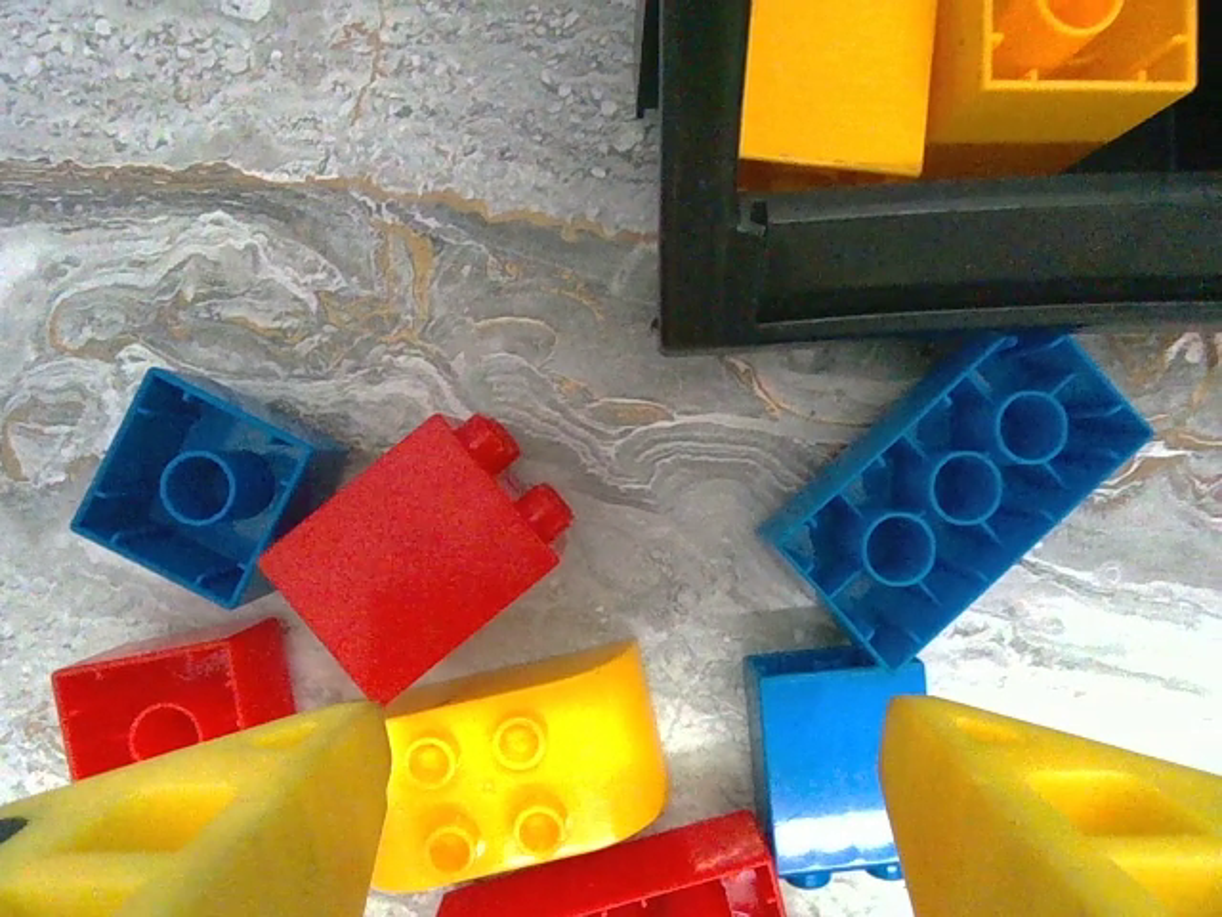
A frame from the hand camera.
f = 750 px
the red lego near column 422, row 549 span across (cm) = 3.8
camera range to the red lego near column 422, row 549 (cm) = 12.1
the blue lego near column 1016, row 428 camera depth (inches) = 5.4
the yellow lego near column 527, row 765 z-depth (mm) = 130
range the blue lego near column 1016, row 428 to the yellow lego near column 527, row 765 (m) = 0.107
